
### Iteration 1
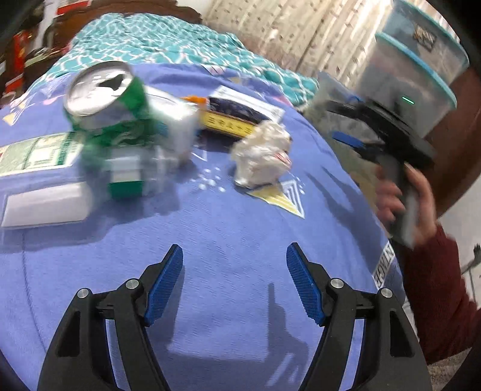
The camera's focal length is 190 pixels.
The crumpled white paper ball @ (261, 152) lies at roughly 17.5 cm from the camera.
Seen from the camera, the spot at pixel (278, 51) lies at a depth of 108.2 cm.
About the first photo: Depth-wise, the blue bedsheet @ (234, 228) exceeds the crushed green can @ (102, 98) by 9.1 cm.

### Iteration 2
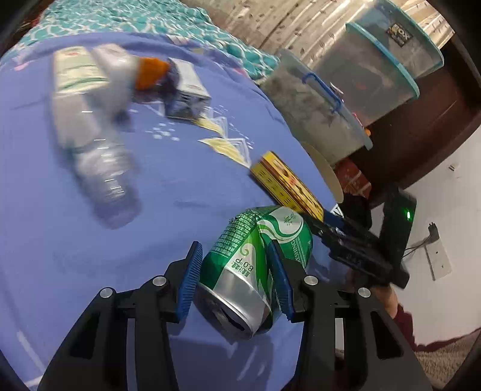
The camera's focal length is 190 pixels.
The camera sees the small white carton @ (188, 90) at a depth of 18.2 cm.
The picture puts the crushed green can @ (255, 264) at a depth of 10.9 cm.
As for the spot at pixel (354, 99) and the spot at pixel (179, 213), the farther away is the spot at pixel (354, 99).
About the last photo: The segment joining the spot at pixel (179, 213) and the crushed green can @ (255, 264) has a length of 7.9 cm.
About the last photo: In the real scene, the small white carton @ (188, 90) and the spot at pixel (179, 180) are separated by 11.1 cm, point to point.
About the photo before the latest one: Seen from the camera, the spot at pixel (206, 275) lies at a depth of 13.3 cm.
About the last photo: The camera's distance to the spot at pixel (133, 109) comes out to 17.7 cm.
